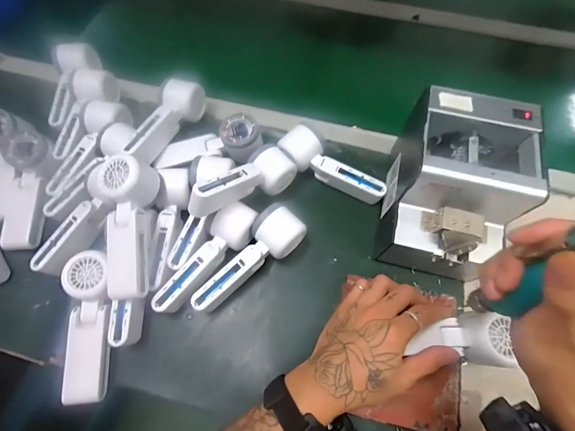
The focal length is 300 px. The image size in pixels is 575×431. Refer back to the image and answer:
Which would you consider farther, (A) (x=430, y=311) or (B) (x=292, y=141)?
(B) (x=292, y=141)

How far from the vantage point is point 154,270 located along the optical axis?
1.224 feet

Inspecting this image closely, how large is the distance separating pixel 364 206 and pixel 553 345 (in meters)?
0.273

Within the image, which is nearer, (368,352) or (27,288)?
(368,352)

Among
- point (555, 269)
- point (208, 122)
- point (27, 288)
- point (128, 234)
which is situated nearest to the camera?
point (555, 269)

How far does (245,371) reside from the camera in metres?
0.362

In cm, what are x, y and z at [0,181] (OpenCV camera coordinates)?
(-39.8, -4.8, 41.9)

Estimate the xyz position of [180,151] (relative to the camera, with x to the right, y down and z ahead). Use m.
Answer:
(-0.153, -0.091, 0.434)

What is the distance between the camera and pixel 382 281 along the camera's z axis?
33.1 cm

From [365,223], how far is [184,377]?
0.997 feet

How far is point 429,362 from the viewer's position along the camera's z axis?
0.960 feet

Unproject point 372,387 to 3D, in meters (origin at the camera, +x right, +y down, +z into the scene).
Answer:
(0.077, 0.156, 0.275)

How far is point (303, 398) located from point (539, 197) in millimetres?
297

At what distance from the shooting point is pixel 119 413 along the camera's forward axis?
821 millimetres

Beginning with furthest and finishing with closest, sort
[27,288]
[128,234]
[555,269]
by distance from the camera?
[27,288] > [128,234] > [555,269]

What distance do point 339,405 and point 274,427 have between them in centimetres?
6.2

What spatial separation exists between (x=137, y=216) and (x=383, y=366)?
0.302 m

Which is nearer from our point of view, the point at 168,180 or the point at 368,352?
the point at 368,352

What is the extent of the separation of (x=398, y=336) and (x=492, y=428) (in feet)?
0.317

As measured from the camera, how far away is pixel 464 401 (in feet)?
1.146

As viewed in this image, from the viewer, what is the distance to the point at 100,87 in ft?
1.552

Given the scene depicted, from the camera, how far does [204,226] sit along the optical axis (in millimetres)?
393

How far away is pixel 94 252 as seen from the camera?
0.366 metres
